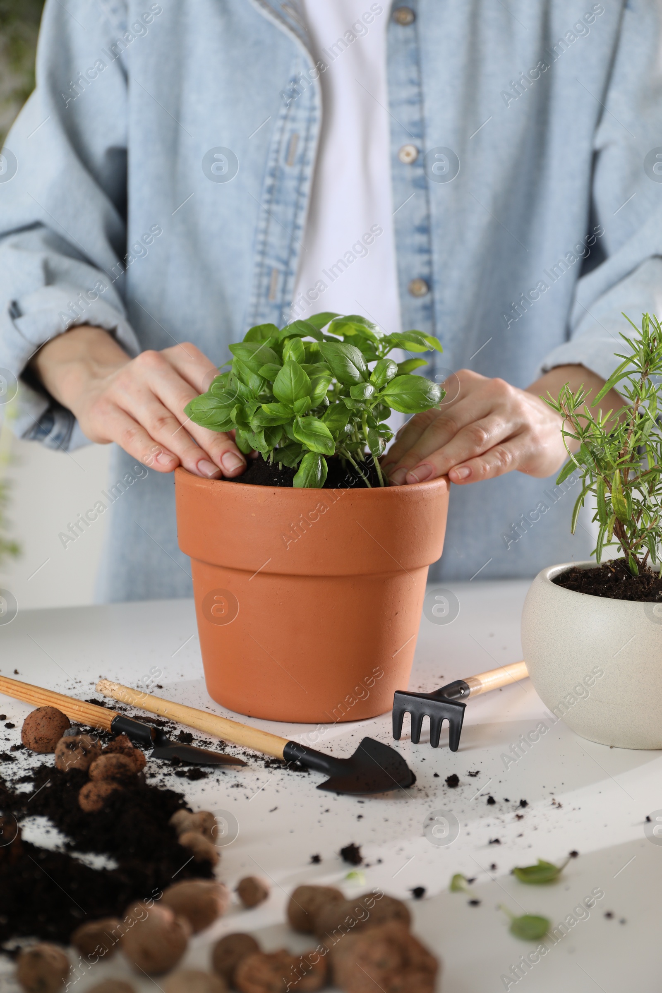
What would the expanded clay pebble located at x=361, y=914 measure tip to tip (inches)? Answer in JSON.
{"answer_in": 1.7}

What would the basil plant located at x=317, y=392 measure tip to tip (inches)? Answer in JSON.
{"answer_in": 6.3}

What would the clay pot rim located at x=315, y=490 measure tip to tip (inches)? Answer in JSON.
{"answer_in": 7.0}

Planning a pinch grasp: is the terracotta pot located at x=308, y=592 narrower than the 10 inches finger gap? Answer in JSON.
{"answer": true}

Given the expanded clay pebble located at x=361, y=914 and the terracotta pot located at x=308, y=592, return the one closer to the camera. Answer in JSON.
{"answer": "expanded clay pebble"}

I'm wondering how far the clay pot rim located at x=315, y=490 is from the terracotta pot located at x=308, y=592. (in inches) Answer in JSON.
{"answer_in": 2.7}

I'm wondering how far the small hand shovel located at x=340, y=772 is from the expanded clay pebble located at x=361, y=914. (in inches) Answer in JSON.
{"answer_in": 5.1}

